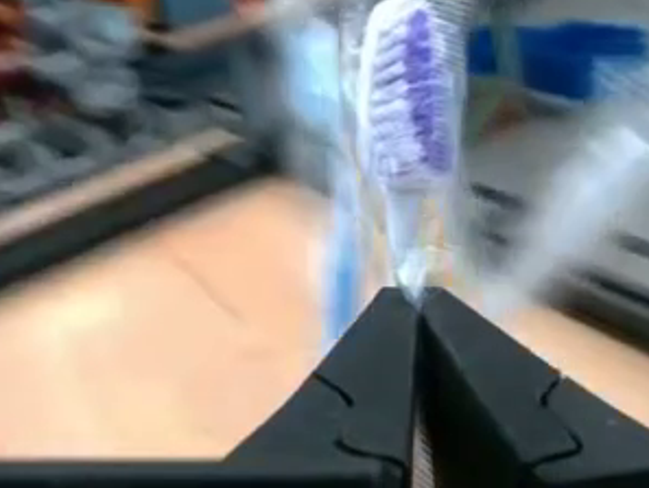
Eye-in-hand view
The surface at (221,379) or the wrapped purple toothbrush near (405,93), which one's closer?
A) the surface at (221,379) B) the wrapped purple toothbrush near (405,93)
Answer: B
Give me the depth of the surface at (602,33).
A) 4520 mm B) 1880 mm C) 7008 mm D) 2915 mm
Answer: D
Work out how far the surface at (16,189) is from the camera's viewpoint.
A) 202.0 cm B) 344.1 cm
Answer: A
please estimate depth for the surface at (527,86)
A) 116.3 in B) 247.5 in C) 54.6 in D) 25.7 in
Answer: A
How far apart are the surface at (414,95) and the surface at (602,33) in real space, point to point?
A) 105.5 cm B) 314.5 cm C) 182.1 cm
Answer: B
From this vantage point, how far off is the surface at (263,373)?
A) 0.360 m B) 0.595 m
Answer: A
